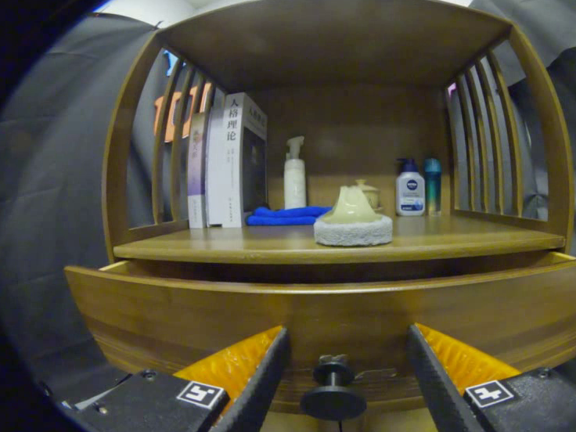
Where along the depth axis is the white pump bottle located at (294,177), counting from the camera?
51.9 centimeters
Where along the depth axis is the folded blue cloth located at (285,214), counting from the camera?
44.5 centimeters
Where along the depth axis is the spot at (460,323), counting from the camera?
11.6 centimeters
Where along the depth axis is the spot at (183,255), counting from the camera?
21.8 centimeters
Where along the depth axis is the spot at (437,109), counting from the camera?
47.5 centimeters
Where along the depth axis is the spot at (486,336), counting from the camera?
11.1 centimeters
